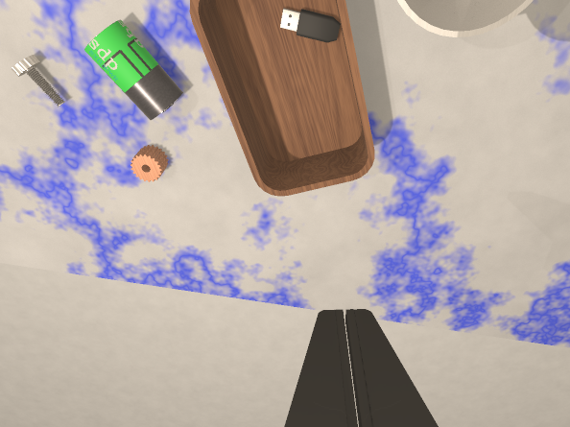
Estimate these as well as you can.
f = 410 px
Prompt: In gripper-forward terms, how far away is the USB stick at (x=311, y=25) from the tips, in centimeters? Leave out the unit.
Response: 23.3

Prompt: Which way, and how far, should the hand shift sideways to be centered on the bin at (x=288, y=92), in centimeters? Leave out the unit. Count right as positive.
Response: -2.1

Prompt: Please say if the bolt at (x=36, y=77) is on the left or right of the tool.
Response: left

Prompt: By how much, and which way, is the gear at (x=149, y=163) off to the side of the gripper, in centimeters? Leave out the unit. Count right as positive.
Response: -13.7

